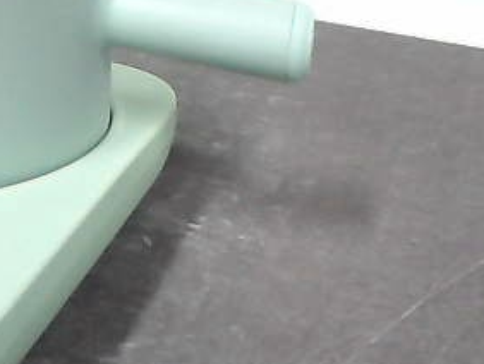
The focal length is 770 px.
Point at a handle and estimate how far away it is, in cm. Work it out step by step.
Pixel: (241, 33)
Edge pixels: (105, 12), (312, 43)
Apparent span = sqrt((312 - 105)^2 + (43 - 12)^2) = 209 px
True span: about 8.1 cm
Distance = focal length * true span / apparent span = 770 * 8.1 / 209 = 29.8 cm
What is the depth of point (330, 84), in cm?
58.1
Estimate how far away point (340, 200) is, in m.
0.434
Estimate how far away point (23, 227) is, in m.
0.272
